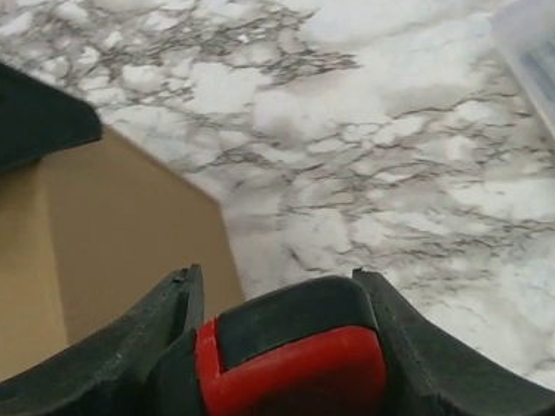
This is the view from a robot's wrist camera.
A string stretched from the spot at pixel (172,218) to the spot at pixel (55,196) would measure 9.5 centimeters.
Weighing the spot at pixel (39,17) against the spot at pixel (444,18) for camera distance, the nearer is the spot at pixel (444,18).
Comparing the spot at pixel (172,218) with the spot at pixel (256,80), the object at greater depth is the spot at pixel (256,80).
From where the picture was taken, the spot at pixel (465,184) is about 34.9 centimeters away.
